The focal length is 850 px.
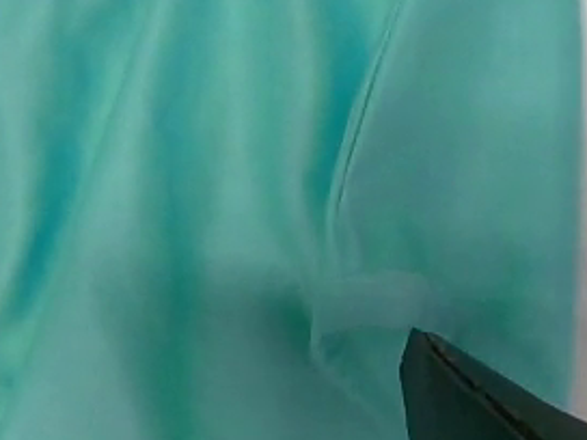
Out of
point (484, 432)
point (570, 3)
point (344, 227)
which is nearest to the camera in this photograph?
point (484, 432)

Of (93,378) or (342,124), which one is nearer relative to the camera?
(342,124)

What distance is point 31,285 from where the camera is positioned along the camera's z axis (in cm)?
26.3

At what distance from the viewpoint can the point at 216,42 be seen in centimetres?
23.9

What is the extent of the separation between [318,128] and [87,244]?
80mm

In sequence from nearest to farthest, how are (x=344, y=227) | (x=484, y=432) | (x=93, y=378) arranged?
1. (x=484, y=432)
2. (x=344, y=227)
3. (x=93, y=378)

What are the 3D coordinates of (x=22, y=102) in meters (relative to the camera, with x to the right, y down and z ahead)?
(-0.082, -0.036, 0.251)

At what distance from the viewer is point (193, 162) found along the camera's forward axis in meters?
0.247

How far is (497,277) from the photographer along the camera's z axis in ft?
0.793

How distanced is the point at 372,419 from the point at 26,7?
160mm

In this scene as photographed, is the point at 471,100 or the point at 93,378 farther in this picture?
the point at 93,378

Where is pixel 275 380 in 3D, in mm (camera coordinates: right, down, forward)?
(-6, 49, 259)

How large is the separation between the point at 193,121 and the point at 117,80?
2.5 cm

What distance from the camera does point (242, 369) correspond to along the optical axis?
0.260 meters

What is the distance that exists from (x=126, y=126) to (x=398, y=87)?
0.259 feet

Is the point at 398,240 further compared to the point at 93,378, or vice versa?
the point at 93,378

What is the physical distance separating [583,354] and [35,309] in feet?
0.543

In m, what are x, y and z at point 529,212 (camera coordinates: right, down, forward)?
(0.064, -0.002, 0.237)

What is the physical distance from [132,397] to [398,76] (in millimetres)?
129

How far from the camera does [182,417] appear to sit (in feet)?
0.874

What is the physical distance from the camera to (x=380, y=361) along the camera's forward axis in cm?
25.2

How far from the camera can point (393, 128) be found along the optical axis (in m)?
0.238

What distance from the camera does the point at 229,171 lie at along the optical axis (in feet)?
0.809
